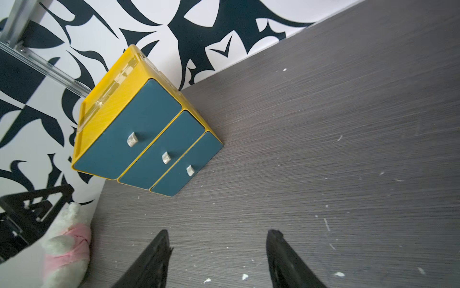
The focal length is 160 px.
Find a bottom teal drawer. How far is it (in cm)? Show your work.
Pixel: (208, 145)
Edge pixels: (161, 193), (216, 138)
Apparent span = √((216 − 161)² + (193 − 138)²) = 78 px
Real span ≈ 18.3 cm
Distance = focal length × real span / apparent span = 160 × 18.3 / 78 = 37.5 cm
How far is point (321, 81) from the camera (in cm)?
34.4
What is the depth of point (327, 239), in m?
0.236
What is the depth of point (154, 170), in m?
0.329
